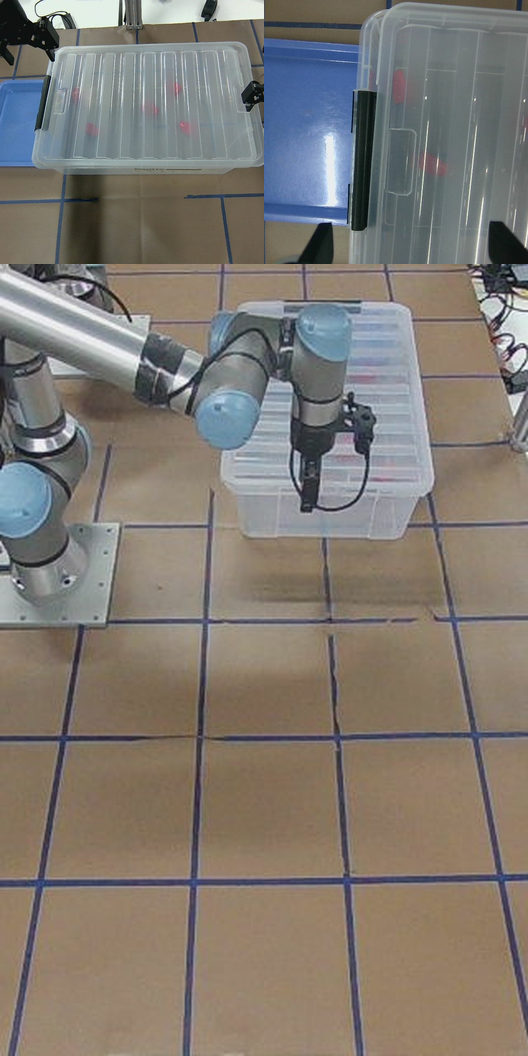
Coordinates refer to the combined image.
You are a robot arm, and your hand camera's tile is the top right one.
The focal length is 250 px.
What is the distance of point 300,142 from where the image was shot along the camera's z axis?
0.489 metres

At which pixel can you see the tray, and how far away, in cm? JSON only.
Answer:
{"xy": [297, 137], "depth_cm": 48.9}

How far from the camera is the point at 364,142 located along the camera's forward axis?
1.049 feet

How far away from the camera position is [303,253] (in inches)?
4.39

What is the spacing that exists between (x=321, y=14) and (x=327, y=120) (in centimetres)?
20.1

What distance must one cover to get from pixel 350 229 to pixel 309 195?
0.201 meters

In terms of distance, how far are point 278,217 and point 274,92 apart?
0.238 meters

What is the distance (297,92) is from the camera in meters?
0.483

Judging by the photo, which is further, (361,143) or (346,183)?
(346,183)

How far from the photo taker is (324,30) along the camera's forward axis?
480mm

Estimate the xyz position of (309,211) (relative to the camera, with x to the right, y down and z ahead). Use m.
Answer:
(-0.167, 0.153, 0.489)

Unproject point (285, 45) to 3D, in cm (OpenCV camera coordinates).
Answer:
(-19.9, -15.6, 45.6)

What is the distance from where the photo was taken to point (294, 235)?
1.649 ft

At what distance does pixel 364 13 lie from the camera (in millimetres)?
479

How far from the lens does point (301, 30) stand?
0.479 meters

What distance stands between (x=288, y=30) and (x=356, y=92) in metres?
0.263

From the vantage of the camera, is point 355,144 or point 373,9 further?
point 373,9
